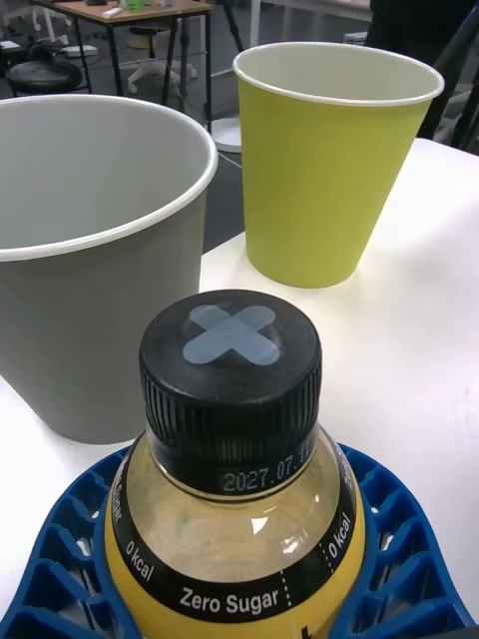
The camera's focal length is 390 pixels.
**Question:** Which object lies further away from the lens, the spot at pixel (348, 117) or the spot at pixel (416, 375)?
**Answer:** I'd go with the spot at pixel (416, 375).

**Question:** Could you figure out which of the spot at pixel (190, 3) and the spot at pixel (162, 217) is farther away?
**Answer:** The spot at pixel (190, 3) is farther.

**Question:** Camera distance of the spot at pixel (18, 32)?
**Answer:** That's 3088 mm.

